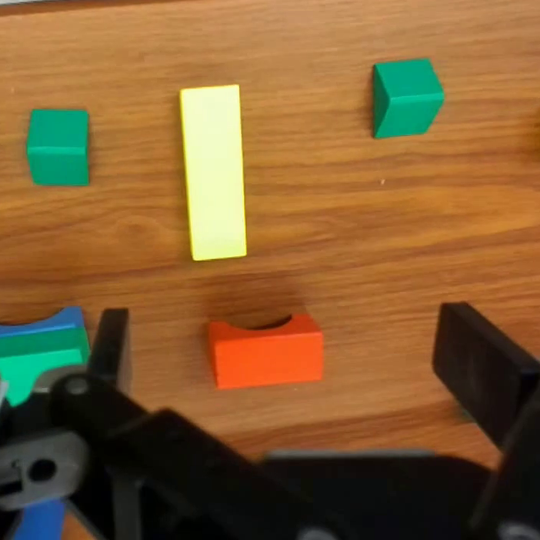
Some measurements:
Reading the photo as a north-up map, which of the orange block at 270,356 or the green block at 407,81 would you reach first when walking in from its northern edge?
1: the orange block
2: the green block
2
Put a dot at the midpoint of the orange block at 270,356 and the green block at 407,81: is the orange block at 270,356 to the dot's left or right?
1: left
2: right
1
If the green block at 407,81 started tipping sideways toward the orange block at 270,356, which side of the green block at 407,81, right or left as the camera sees it, would need a brace?
1: left
2: right
1
